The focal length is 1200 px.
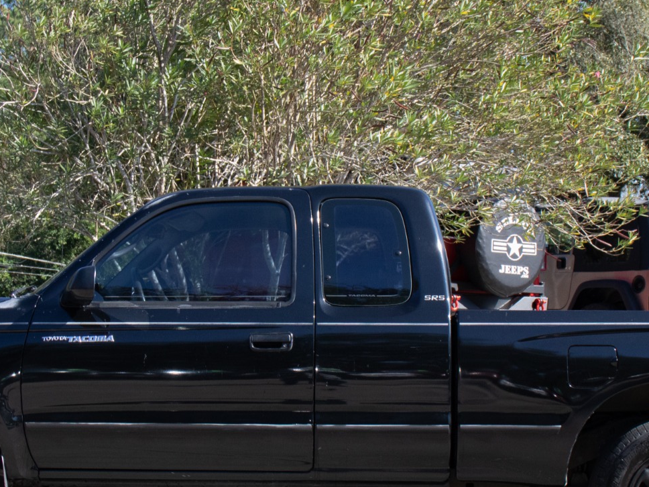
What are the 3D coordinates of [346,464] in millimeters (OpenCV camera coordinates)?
(116, 1141, 6125)

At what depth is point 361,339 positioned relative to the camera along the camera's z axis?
20.1 feet

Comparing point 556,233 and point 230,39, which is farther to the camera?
point 556,233

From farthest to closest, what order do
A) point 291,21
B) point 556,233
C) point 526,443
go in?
point 556,233 > point 291,21 > point 526,443

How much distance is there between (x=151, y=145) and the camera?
927 cm

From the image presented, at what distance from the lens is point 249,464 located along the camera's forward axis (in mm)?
6122

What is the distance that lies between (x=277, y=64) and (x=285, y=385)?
135 inches

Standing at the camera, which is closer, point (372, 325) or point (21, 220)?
point (372, 325)

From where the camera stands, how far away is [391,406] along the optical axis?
6.08 meters

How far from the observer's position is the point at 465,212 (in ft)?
36.8

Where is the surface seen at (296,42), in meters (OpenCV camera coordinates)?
(-0.20, -1.45, 8.79)

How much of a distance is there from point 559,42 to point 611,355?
15.7 feet

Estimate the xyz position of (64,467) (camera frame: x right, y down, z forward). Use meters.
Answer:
(-1.36, 1.17, 6.22)

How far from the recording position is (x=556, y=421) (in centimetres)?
608

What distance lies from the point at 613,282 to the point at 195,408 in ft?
31.8

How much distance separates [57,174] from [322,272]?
400 centimetres

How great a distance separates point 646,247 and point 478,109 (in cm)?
584

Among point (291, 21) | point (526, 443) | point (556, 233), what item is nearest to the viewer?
point (526, 443)

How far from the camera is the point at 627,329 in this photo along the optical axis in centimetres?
612

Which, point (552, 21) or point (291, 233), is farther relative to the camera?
point (552, 21)

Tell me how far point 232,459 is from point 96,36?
4.43 meters

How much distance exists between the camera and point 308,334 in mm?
6134

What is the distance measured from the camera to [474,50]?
9.78 meters
